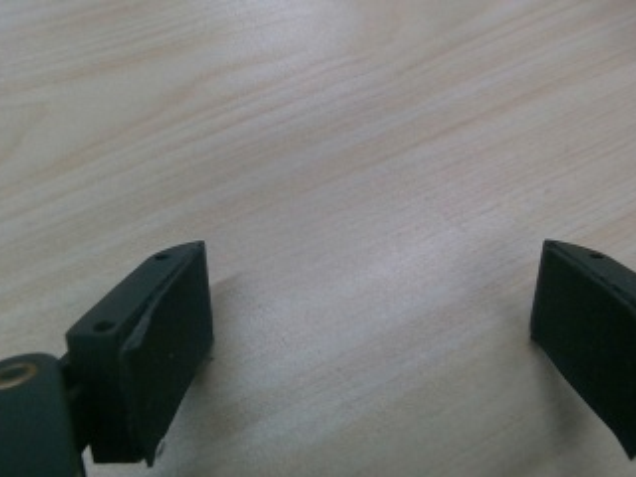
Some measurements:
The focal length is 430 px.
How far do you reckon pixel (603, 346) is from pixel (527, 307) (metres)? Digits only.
0.038
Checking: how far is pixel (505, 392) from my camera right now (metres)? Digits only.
0.100
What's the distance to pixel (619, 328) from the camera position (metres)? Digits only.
0.067
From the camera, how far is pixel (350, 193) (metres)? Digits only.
0.123
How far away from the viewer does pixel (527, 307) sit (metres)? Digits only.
0.108
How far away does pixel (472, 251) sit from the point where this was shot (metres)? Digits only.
0.115
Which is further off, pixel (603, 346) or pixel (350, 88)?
pixel (350, 88)
